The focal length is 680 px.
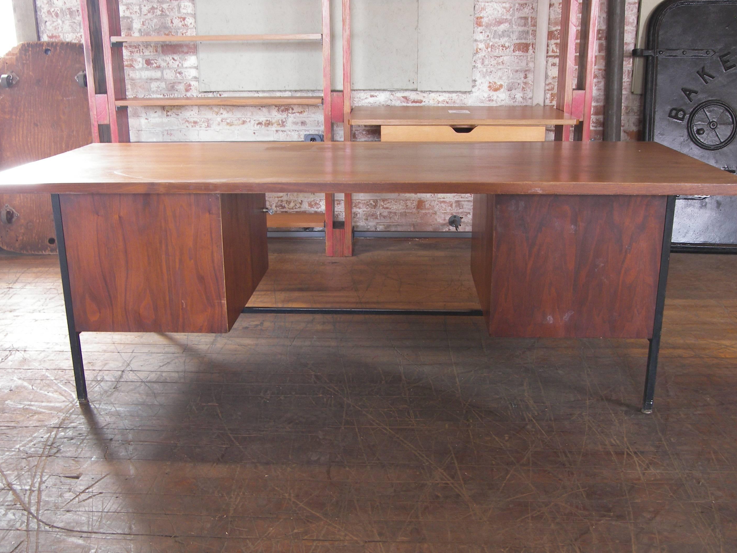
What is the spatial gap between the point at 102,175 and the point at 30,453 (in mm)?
871

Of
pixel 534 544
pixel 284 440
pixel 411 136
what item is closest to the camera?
pixel 534 544

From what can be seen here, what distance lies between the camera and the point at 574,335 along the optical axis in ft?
7.18

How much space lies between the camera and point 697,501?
1821mm

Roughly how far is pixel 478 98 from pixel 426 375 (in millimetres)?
2331

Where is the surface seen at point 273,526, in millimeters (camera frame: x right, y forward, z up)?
(-241, 1718, -630)

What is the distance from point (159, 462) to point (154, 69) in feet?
10.0

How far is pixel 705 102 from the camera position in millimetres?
4102

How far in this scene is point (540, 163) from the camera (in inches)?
90.3

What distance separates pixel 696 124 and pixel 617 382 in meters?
2.32

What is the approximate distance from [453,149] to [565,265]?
0.77 m

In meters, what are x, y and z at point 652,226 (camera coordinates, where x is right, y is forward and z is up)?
(0.86, 2.08, 0.15)

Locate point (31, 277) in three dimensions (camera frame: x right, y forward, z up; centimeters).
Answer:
(-185, 371, -1)

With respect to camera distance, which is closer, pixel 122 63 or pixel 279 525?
pixel 279 525

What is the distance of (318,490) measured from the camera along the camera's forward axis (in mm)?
1859

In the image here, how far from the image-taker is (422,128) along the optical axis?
3619mm

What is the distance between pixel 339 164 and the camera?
234 centimetres

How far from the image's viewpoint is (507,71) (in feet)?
13.9

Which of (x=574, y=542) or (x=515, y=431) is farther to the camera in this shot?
(x=515, y=431)

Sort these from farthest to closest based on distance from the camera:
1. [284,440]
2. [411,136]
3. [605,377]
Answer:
[411,136], [605,377], [284,440]

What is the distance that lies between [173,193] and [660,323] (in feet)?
5.15

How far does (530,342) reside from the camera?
2.87 meters

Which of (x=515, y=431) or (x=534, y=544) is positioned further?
(x=515, y=431)
